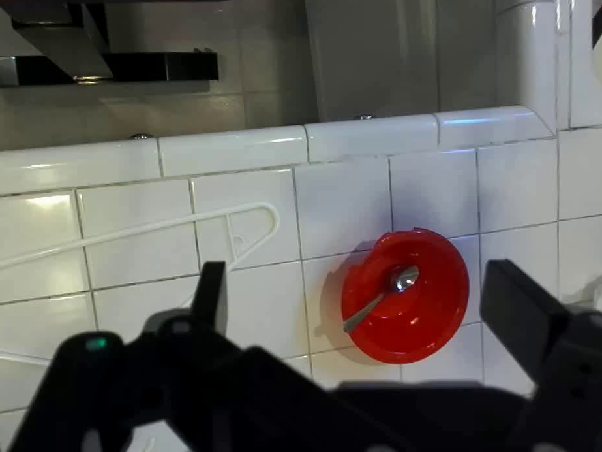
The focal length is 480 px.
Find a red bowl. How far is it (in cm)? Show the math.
Location: (434, 315)
Endpoints: (356, 346), (456, 248)
Span in pixels = √((456 - 356)² + (346 - 248)²) = 140 px
Real span ≈ 15.3 cm
Distance = focal length · real span / span in pixels = 480 · 15.3 / 140 = 52.5 cm
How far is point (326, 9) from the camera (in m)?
1.110
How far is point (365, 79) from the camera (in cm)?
94.8
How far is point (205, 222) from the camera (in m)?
0.493
